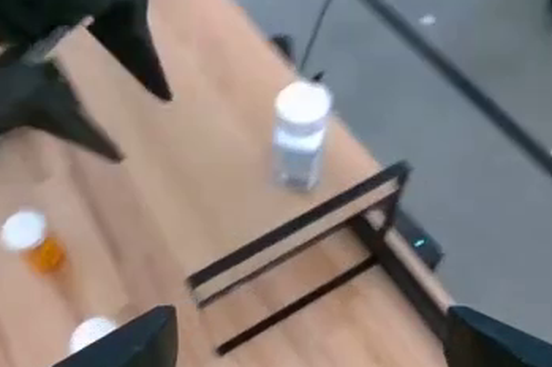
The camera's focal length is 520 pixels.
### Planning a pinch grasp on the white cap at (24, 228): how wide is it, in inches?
It's about 1.8 inches across.

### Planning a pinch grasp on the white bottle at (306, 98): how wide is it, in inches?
It's about 1.5 inches across.

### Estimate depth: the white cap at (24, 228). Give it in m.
0.526 metres, roughly.

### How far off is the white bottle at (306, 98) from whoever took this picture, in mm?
About 386 millimetres.

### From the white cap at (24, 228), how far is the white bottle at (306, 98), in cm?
Somewhere around 32.6 centimetres.

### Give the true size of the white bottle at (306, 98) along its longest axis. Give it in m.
Around 0.085 metres long.

